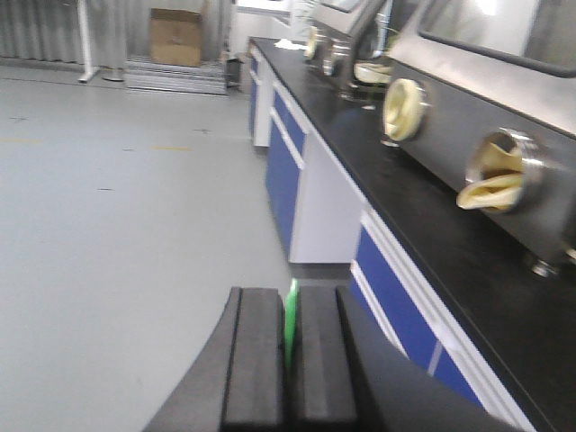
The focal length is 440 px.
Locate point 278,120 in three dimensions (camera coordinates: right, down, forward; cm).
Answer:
(-3.9, -39.5, 215.9)

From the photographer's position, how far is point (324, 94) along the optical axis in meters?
1.791

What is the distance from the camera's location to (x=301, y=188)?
1716 mm

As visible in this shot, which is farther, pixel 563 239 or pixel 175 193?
pixel 175 193

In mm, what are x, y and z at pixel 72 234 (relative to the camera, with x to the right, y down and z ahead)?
(-958, 149, 2004)

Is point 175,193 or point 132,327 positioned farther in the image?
point 175,193

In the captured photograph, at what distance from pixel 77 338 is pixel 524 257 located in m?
1.344

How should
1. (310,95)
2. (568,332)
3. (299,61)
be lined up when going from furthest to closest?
(299,61) > (310,95) > (568,332)

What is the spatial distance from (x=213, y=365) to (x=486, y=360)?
1.973ft

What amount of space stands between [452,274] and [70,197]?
6.884 ft

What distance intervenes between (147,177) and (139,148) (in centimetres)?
49.1

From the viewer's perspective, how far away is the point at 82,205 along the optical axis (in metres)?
2.239

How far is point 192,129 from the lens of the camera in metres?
3.510

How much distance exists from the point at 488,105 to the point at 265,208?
1.715m

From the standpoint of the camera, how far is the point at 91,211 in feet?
7.235

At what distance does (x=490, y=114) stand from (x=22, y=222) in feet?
6.565

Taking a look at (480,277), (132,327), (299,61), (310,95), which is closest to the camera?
(480,277)

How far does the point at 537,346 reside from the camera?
1.923 ft

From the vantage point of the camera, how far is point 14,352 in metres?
1.392

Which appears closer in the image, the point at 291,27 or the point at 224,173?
the point at 224,173

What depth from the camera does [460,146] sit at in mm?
915

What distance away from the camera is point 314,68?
7.388ft

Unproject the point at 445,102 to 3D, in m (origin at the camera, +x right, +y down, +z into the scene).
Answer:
(0.344, -0.215, 0.968)
